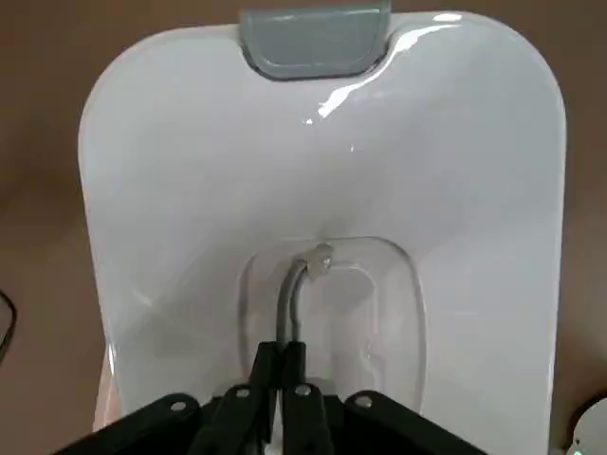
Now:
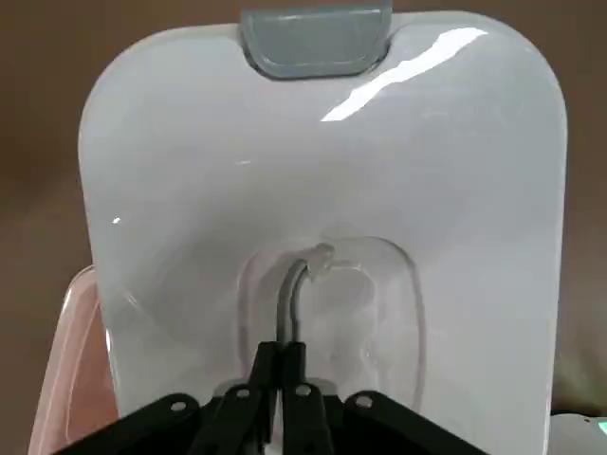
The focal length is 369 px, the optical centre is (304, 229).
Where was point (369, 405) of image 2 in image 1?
on the gripper
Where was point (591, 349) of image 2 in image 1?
out of view
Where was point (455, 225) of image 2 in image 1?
[504, 178]
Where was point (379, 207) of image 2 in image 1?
[426, 167]
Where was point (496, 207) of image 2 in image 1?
[544, 155]
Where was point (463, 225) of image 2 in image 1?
[512, 177]
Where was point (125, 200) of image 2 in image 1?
[179, 185]
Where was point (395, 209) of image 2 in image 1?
[441, 168]
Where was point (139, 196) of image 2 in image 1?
[192, 180]
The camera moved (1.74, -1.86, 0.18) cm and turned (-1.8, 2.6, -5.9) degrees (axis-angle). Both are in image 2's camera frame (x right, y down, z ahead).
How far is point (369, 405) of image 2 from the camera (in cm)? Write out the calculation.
In image 1: it moves with the camera, so can't triangulate
Estimated depth ≈ 9.9 cm
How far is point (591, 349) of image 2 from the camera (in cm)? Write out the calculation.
In image 1: out of view, so can't triangulate
Estimated depth ≈ 51.7 cm
